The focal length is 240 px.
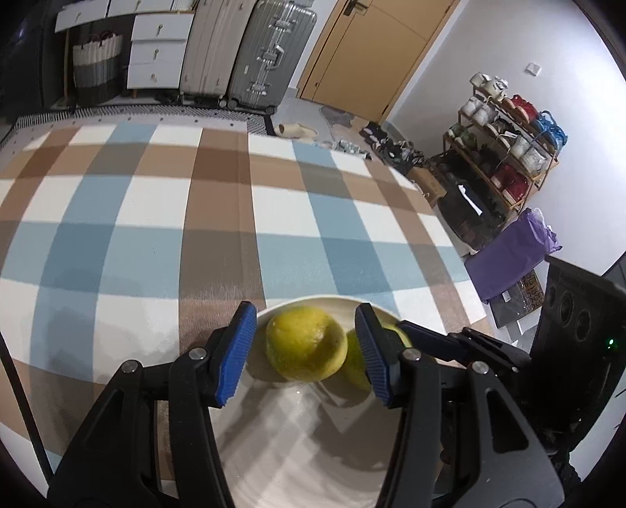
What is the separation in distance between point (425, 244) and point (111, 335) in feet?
1.208

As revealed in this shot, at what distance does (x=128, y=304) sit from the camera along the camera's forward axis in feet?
0.432

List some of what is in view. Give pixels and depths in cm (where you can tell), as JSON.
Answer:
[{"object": "white plate", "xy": [297, 438], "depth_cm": 11.9}, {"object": "cluttered shelf", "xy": [508, 157]}]

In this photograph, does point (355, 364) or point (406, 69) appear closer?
point (355, 364)

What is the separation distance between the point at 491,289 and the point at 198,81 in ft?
6.850

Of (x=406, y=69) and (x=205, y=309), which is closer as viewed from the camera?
(x=205, y=309)

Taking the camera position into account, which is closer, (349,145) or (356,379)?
(356,379)

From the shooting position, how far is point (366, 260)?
0.809 ft

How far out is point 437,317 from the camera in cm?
23.8

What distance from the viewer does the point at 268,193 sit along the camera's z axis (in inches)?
9.91

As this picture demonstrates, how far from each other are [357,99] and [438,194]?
4.498ft

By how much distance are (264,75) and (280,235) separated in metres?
1.356

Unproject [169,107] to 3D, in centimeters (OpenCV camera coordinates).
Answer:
(-81.1, -81.3, 108.4)

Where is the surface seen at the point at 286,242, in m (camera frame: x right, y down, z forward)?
(-0.018, -0.002, 0.221)

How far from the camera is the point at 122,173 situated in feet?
0.622

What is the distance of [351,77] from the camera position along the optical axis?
1719mm

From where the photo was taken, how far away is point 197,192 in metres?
0.215

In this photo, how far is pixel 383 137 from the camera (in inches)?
67.02
